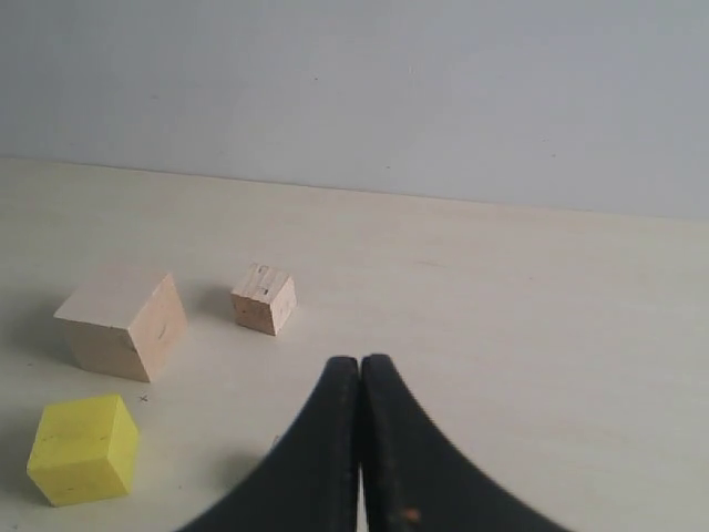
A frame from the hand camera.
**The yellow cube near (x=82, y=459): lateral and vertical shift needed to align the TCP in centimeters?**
Shift it 20.4 centimetres left and 22.5 centimetres down.

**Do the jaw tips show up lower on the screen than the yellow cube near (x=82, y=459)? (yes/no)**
No.

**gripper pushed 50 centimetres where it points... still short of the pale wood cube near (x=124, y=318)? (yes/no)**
No

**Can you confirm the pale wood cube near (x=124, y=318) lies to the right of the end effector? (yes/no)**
No

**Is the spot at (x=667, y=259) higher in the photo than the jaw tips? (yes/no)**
Yes.

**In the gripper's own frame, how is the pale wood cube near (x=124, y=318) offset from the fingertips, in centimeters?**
Shift 20.6 centimetres left, 16.5 centimetres down and 34.8 centimetres forward.

